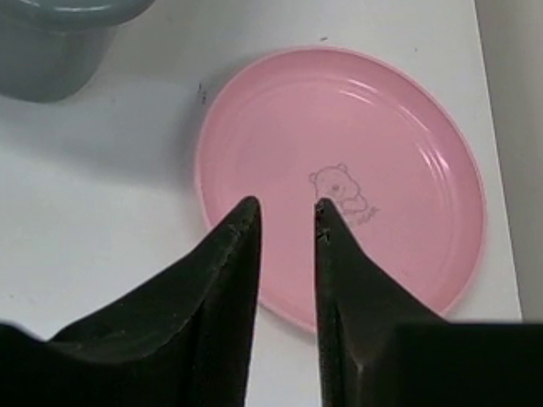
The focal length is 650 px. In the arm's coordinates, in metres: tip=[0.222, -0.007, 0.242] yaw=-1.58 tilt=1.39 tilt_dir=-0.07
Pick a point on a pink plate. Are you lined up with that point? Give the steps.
Pink plate: pixel (346, 175)
Going straight down, the gripper lands at: (154, 366)
Error right in the image ≈ 0.111 m
Error up in the image ≈ 0.129 m
Image right, in the arm's axes = (cos(yaw), sin(yaw)) = (cos(-1.58), sin(-1.58)) = (-0.009, -1.000)
Image up, in the arm's axes = (-sin(yaw), cos(yaw)) = (1.000, -0.009)
Move = error right × image right + error up × image up = 0.111 × (-0.009, -1.000) + 0.129 × (1.000, -0.009) = (0.128, -0.112) m
New position = tip + move = (0.222, -0.007) + (0.128, -0.112) = (0.350, -0.119) m
Distance to move = √(0.128² + (-0.112)²) = 0.170 m
Lined up (within 0.02 m)? 0.170 ≥ 0.02, so no
